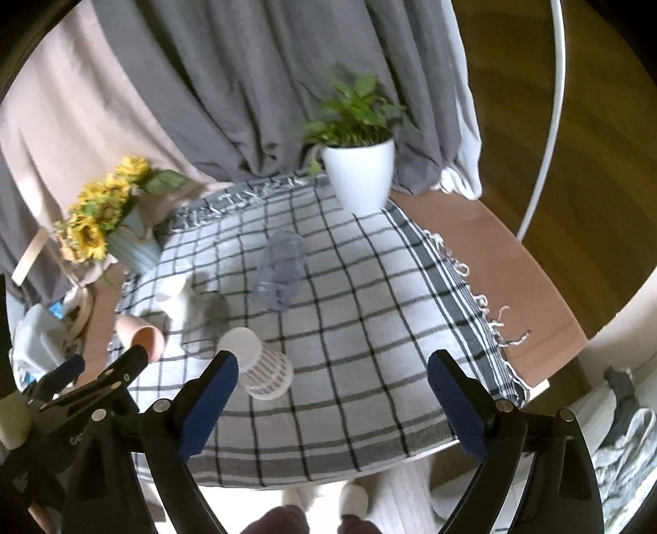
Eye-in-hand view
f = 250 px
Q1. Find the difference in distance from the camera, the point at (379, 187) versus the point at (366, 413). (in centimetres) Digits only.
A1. 18.2

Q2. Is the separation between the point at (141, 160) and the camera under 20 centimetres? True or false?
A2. false

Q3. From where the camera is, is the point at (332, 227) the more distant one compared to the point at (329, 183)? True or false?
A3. false

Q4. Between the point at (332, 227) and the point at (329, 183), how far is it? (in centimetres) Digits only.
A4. 16.8

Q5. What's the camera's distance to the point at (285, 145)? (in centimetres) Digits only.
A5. 49.6

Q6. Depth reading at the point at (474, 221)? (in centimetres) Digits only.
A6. 46.0

